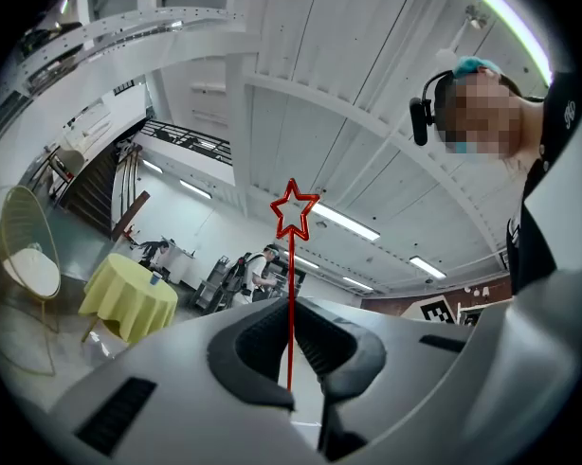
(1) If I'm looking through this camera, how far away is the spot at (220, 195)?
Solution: About 387.0 centimeters from the camera.
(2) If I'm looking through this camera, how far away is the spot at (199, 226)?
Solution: About 353.8 centimeters from the camera.
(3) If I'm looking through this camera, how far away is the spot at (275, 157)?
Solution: About 209.8 centimeters from the camera.
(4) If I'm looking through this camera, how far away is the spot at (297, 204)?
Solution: About 286.7 centimeters from the camera.
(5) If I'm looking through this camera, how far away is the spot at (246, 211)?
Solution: About 359.3 centimeters from the camera.
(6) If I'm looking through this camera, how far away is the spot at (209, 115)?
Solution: About 514.3 centimeters from the camera.
